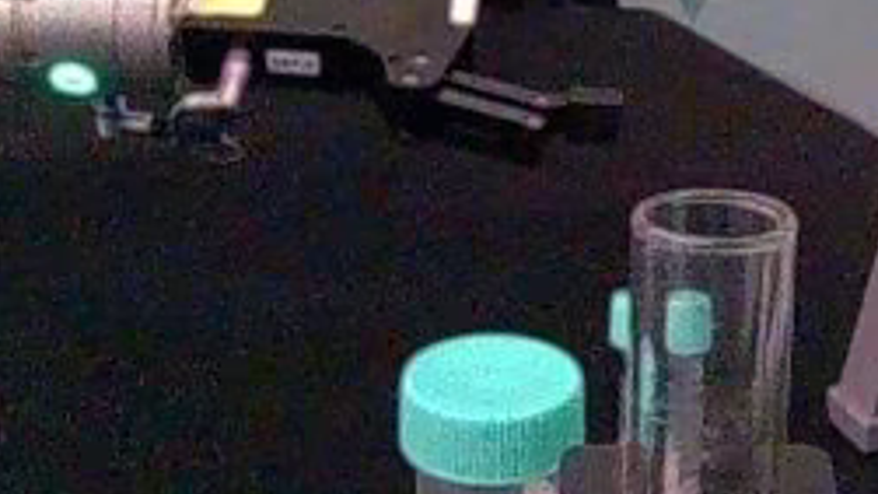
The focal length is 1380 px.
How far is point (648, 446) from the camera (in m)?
0.140
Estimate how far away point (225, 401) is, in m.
0.486
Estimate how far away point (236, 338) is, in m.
0.528
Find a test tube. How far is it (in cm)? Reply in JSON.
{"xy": [683, 292], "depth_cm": 13.6}
